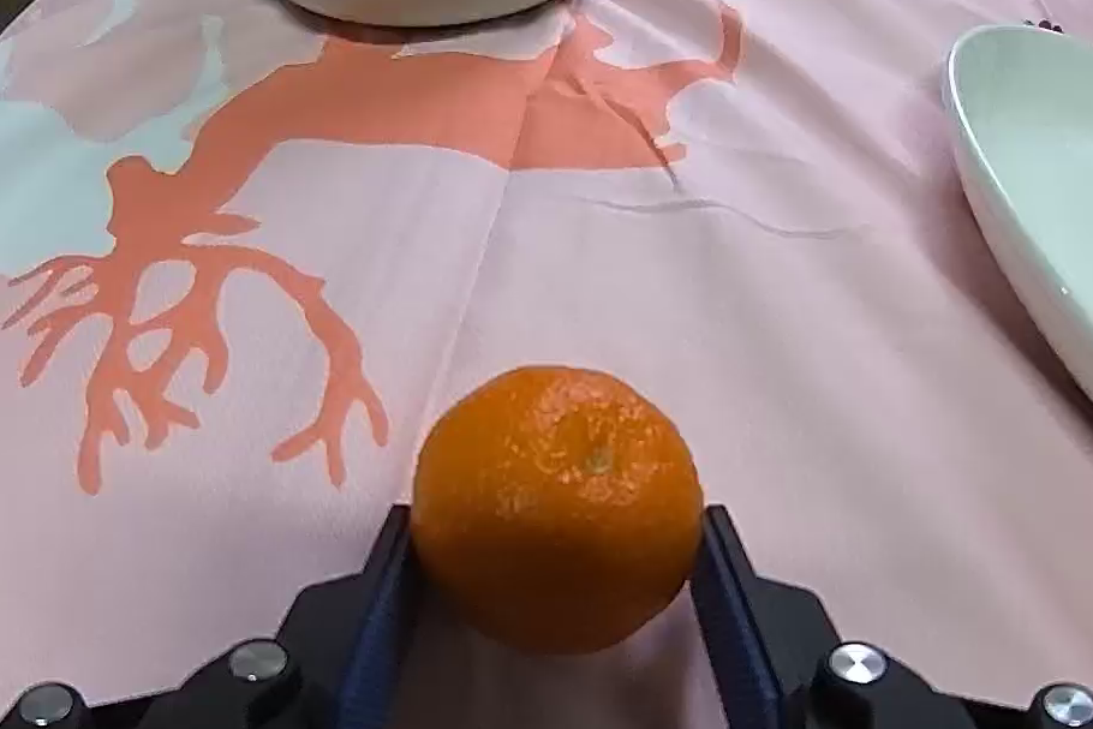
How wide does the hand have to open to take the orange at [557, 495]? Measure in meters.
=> Probably around 0.041 m.
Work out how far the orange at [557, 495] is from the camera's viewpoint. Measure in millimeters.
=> Roughly 96 mm.
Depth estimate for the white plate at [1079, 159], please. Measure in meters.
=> Roughly 0.229 m from the viewpoint.
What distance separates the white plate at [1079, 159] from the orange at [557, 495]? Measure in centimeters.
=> I'd say 25.9 cm.
